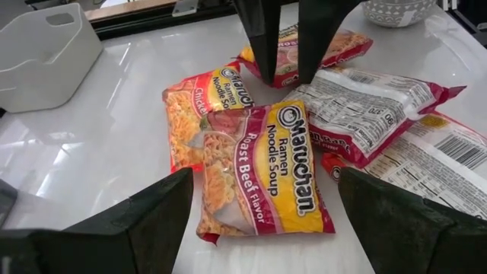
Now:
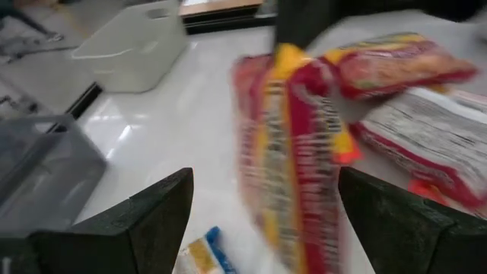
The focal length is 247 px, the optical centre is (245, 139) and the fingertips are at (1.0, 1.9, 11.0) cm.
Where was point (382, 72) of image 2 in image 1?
[295, 58]
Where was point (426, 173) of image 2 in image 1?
[331, 144]
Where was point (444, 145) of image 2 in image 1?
[342, 118]
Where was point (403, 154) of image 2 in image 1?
[313, 130]
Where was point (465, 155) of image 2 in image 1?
[356, 123]
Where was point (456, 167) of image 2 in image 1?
[350, 134]
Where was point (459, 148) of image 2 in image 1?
[352, 118]
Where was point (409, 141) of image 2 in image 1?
[316, 118]
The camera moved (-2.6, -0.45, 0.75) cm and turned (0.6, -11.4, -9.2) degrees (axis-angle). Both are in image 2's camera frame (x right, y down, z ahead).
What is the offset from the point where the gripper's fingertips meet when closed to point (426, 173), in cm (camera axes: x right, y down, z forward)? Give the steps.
Match in image 1: (331, 144)
Lens distortion: small
Without the rotation = (331, 144) rotated by (-0.6, 11.4, 9.2) degrees = (389, 166)
Shift in x = 389 − 426 = -37 px
Pixels from centre = 389 − 245 = 144 px
Depth = (focal length × move right − pixels from centre × move ahead) / shift = (247 × (-2.6) − 144 × 0.75) / (-37) = (-642.2 − 108) / (-37) = -750.2 / (-37) = 20.3 cm
Right of the camera ≈ 15.1 cm
Down from the camera ≈ 2.8 cm
Offset = (right, down, depth) − fingertips = (15.1, 2.8, 20.3) − (1.0, 1.9, 11.0) = (14.1, 0.9, 9.3) cm
If I closed now, would that point be between the fingertips? no
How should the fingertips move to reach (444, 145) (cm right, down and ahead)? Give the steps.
Match in image 1: (342, 118)
Lens distortion: small
Without the rotation = (342, 118) rotated by (-0.6, 11.4, 9.2) degrees = (406, 140)
Shift in x = 406 − 444 = -38 px
Pixels from centre = 406 − 245 = 161 px
Depth = (focal length × move right − pixels from centre × move ahead) / shift = (247 × (-2.6) − 161 × 0.75) / (-38) = (-642.2 − 120.75) / (-38) = -762.95 / (-38) = 20.1 cm
Right of the camera ≈ 16.4 cm
Down from the camera ≈ 0.5 cm
Offset = (right, down, depth) − fingertips = (16.4, 0.5, 20.1) − (1.0, 1.9, 11.0) = (15.4, -1.4, 9.1) cm
If I closed now, would that point be between the fingertips? no
